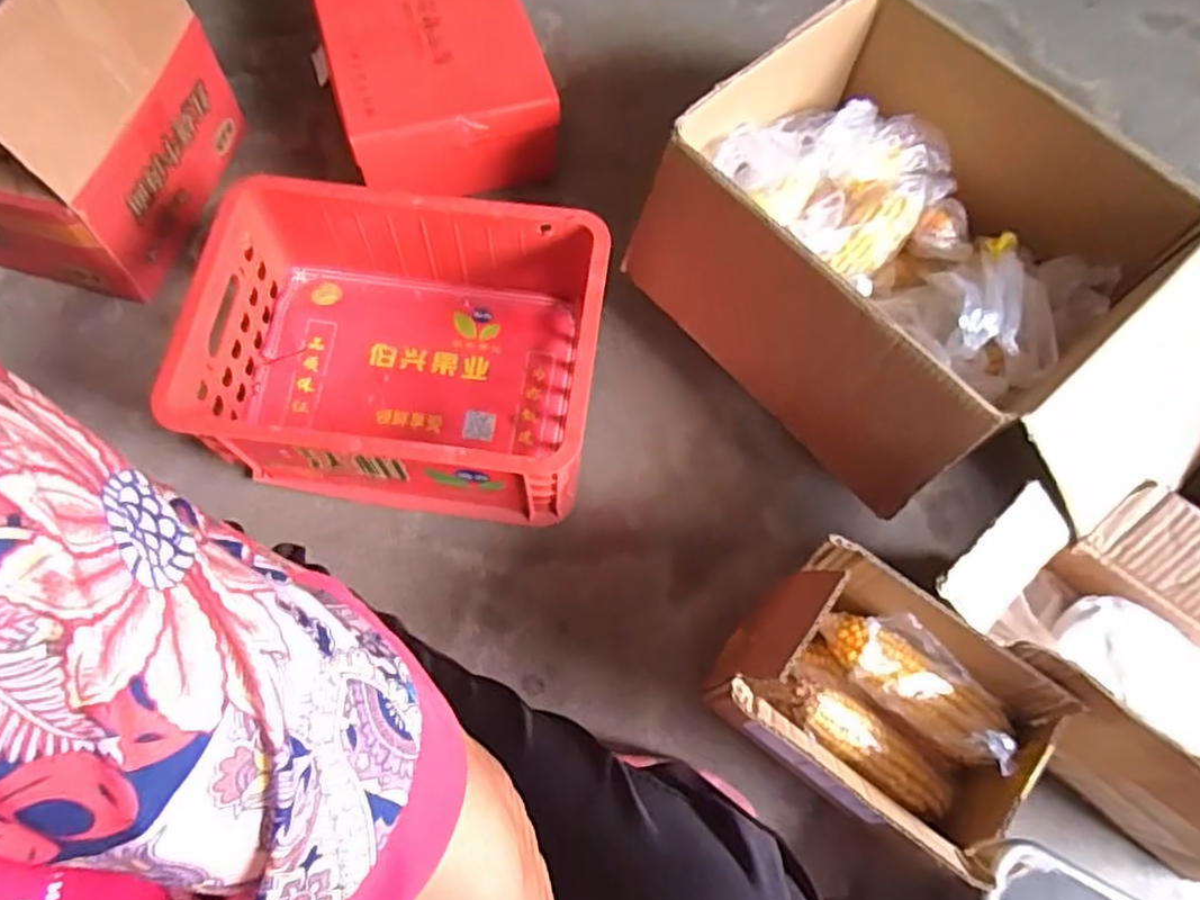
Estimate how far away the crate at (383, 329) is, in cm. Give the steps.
Opposite edges: (174, 324), (591, 382)
Physical size ≈ 41.0 cm
Apparent size = √((591 − 174)² + (382 − 324)²) = 421 px
Focal length ≈ 740 px
Distance = focal length × physical size ÷ apparent size = 740 × 41.0 ÷ 421 = 72.1 cm
